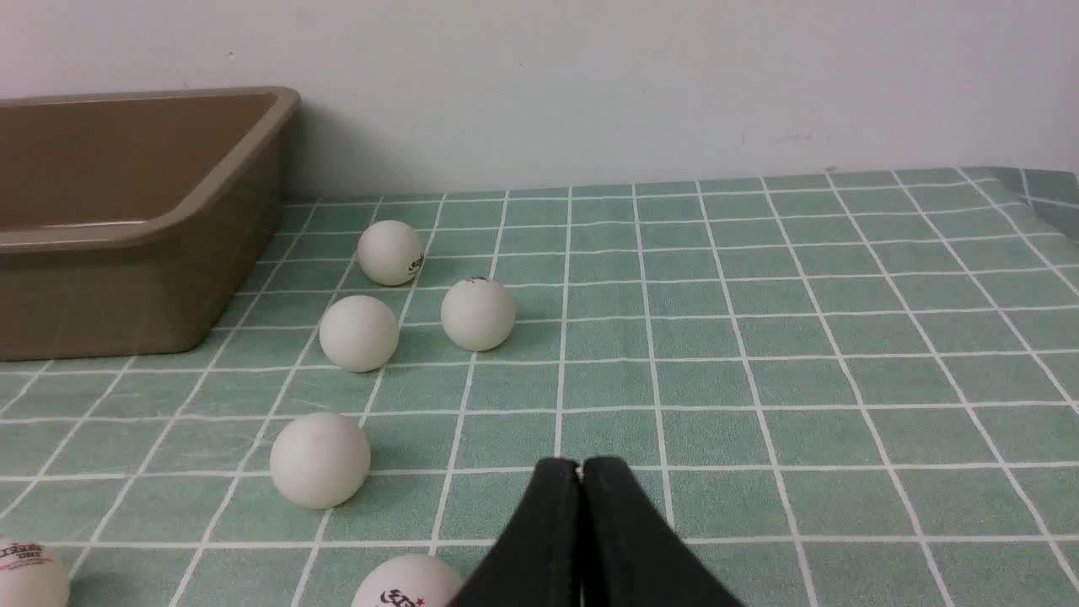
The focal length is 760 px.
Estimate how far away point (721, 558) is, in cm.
29.9
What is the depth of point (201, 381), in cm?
41.1
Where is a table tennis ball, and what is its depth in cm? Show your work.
Position in the image: (477, 302)
Edge pixels: (477, 276), (477, 350)
Span in pixels = 350 - 276 = 74 px
Real span ~ 4.0 cm
Depth = focal length * real span / span in pixels = 760 * 4.0 / 74 = 41.1 cm
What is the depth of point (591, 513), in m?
0.10
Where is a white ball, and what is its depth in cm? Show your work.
Position in the image: (320, 453)
Edge pixels: (270, 459), (369, 459)
Span in pixels = 369 - 270 = 99 px
Real span ~ 4.0 cm
Depth = focal length * real span / span in pixels = 760 * 4.0 / 99 = 30.7 cm
